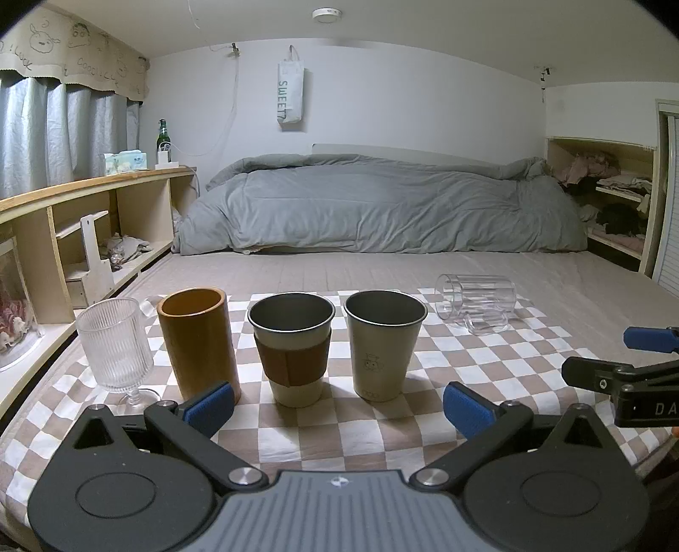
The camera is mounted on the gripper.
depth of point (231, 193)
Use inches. 42.7
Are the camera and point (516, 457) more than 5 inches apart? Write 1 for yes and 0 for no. 0
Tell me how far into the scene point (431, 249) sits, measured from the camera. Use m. 1.181
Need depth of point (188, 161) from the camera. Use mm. 1283
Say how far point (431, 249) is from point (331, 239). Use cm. 39.2
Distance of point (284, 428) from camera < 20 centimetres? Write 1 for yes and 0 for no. 0
